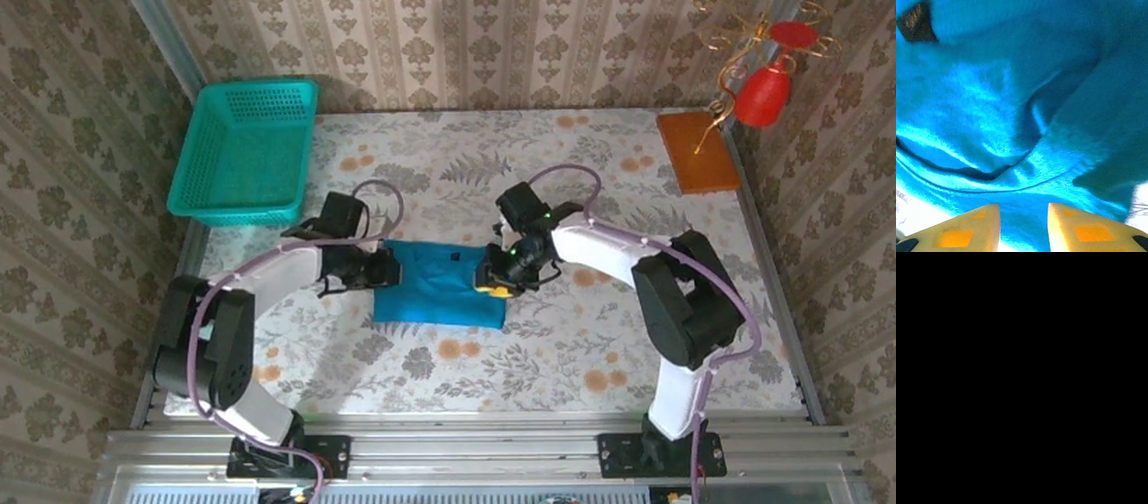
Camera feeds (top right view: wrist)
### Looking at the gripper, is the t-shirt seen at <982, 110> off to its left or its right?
Hmm, left.

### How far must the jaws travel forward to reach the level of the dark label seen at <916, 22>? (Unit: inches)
1.4 inches in the pointing direction.

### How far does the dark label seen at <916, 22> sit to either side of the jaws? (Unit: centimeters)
My estimate is 4.7 centimeters left.

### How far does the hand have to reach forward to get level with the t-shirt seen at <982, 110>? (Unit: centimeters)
Still 1.8 centimeters.

